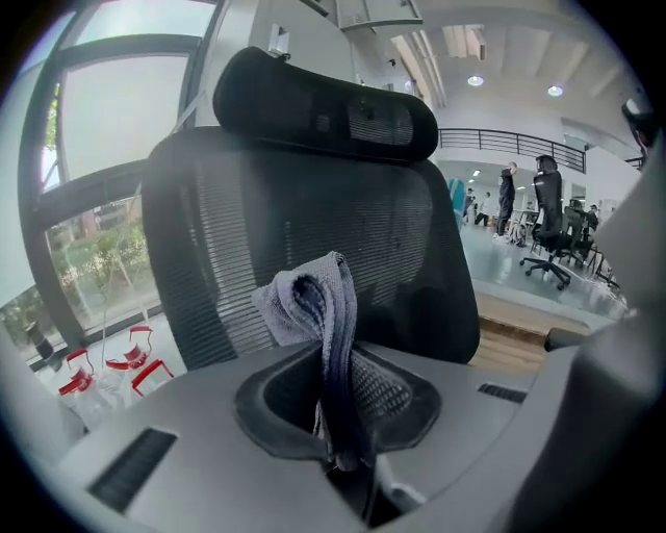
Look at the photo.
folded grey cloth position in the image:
(311, 307)
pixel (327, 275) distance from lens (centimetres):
10.1
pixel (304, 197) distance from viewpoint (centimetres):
20.3
